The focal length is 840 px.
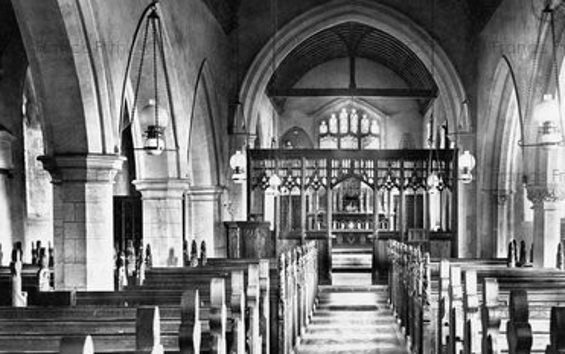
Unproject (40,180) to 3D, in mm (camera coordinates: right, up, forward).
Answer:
(-4086, -64, 14207)

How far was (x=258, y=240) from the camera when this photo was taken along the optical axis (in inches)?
583

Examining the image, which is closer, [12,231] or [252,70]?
[12,231]

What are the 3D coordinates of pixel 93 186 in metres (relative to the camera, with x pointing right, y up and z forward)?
(-1.88, -0.10, 8.39)

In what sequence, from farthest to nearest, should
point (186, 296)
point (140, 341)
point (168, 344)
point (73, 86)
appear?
1. point (73, 86)
2. point (168, 344)
3. point (186, 296)
4. point (140, 341)

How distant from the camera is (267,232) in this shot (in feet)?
48.9

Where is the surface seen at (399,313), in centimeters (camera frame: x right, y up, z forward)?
(150, -174, 1074)

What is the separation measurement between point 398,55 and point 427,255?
15.0 metres

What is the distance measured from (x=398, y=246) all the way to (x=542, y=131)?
13.4ft

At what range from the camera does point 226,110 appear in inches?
637

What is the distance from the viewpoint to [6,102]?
1344 cm

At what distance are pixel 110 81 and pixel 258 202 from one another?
34.2 feet

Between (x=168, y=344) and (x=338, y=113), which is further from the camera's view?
(x=338, y=113)

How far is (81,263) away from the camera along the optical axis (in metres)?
8.35

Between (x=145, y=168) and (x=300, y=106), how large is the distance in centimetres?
1605

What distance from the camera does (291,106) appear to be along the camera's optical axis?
91.6ft

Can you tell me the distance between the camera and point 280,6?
16179 mm

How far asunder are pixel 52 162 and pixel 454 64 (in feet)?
31.6

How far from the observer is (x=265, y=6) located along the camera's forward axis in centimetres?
1634

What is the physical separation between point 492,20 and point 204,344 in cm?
1168

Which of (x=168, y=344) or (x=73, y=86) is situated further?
(x=73, y=86)

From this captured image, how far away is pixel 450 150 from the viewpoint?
16.6 meters

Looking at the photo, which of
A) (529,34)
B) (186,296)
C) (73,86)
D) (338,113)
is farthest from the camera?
(338,113)
